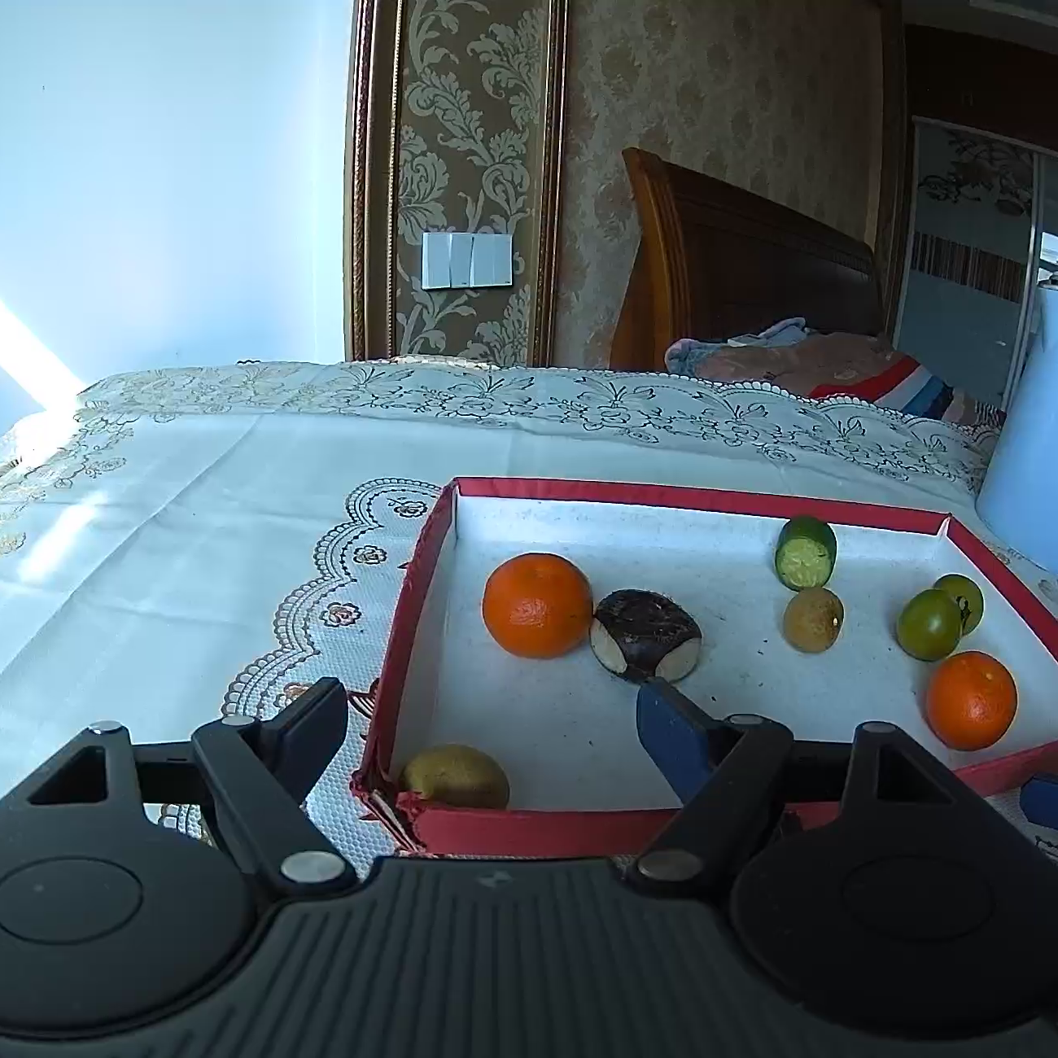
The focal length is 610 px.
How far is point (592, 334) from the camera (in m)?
1.211
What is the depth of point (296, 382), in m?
0.565
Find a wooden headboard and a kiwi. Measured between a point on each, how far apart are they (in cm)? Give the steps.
Wooden headboard: pixel (745, 261), depth: about 130.5 cm
Kiwi: pixel (456, 778), depth: about 15.6 cm
Gap in the image plane: about 99.5 cm
Depth gap = 130.5 - 15.6 = 114.9 cm
Distance = sqrt(gap in the image plane^2 + depth gap^2) = sqrt(99.5^2 + 114.9^2) = 152.0 cm
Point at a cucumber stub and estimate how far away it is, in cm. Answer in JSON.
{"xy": [806, 554], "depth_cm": 27.6}
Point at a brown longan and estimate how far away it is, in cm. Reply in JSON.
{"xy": [814, 621], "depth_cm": 23.3}
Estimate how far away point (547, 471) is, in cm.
39.8
